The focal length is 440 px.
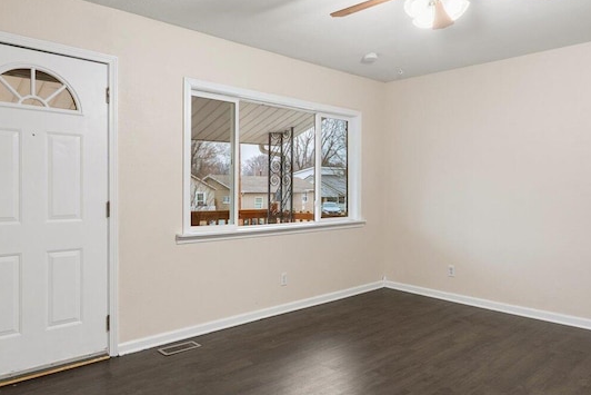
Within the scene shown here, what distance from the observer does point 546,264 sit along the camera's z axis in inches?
163

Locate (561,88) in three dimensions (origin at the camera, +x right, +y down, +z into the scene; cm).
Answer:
(243, -99, 404)

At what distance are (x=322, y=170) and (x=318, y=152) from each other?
0.71 ft

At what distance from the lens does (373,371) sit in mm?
2952

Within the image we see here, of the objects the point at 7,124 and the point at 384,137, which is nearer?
the point at 7,124

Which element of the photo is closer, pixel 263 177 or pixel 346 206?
pixel 263 177

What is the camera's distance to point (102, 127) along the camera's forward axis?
3.11 meters

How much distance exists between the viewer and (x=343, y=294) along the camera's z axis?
4.92 meters

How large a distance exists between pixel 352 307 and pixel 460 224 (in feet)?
4.87

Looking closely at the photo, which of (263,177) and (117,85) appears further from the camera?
(263,177)

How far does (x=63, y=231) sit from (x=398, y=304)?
10.7 feet

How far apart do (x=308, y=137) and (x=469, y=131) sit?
1.71m

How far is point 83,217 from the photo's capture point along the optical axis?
303 centimetres

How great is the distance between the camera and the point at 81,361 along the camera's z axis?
3019 millimetres

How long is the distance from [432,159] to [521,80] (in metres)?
1.19

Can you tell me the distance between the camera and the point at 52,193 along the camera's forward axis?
2876mm

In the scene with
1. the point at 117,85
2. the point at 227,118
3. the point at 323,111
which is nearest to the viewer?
the point at 117,85

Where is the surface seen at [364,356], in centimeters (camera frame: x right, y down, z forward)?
(51, 116, 321)

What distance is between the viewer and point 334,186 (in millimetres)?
5097

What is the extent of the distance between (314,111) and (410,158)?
134 centimetres

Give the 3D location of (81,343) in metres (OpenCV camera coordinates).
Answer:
(-1.47, 1.00, 3.03)

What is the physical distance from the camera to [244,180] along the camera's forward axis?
13.7ft

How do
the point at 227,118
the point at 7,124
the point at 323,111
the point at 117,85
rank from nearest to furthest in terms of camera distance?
the point at 7,124 < the point at 117,85 < the point at 227,118 < the point at 323,111
